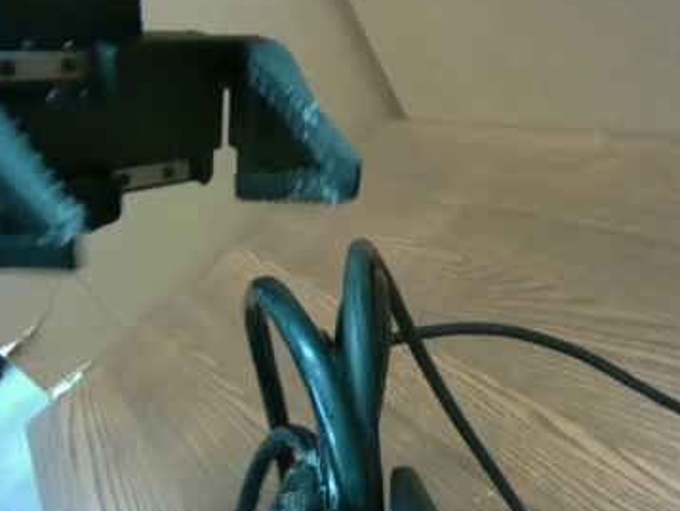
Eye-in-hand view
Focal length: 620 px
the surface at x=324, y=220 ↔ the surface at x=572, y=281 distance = 45.6 centimeters
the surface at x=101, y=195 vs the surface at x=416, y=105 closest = the surface at x=101, y=195
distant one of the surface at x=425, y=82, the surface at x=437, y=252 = the surface at x=425, y=82
